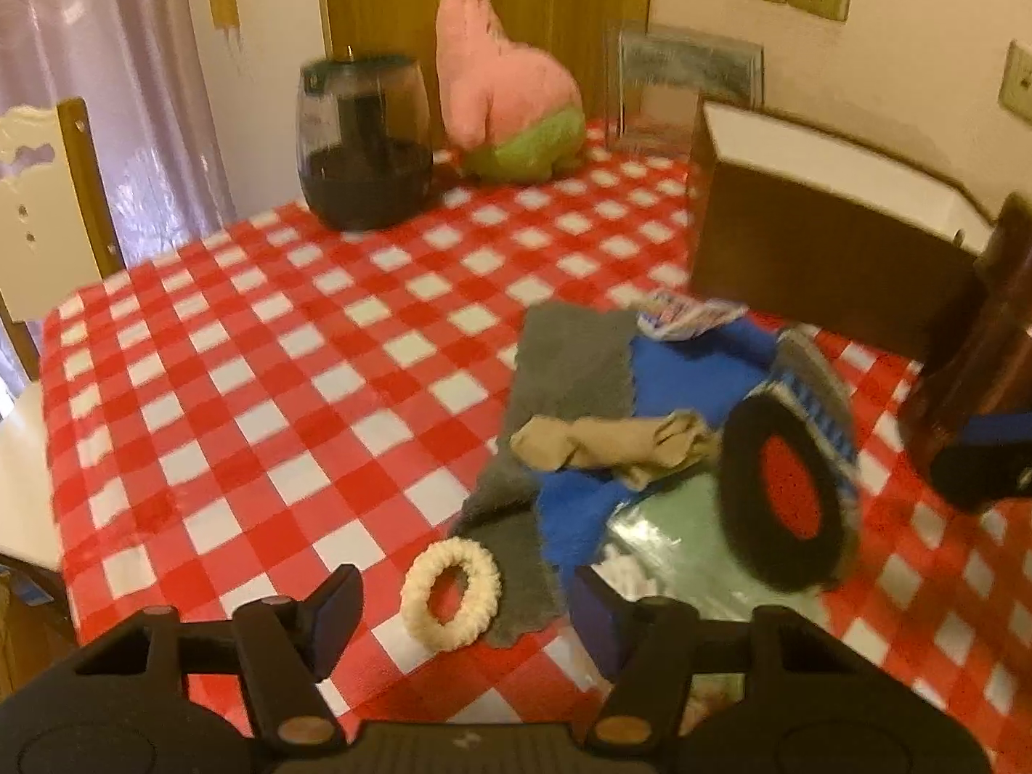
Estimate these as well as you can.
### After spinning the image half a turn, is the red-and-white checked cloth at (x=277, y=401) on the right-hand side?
yes

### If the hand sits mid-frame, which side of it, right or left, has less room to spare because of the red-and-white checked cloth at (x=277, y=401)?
left

